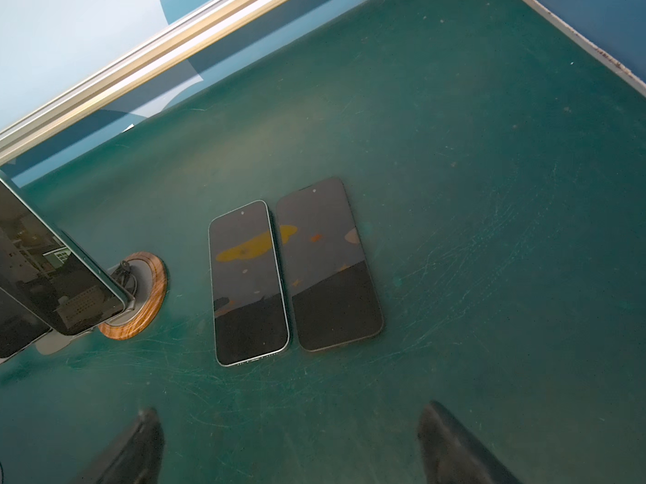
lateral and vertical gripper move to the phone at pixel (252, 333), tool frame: 2.5 cm to the left and 10.0 cm down
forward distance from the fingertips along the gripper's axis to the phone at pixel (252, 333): 14.8 cm
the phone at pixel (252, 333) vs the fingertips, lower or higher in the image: higher
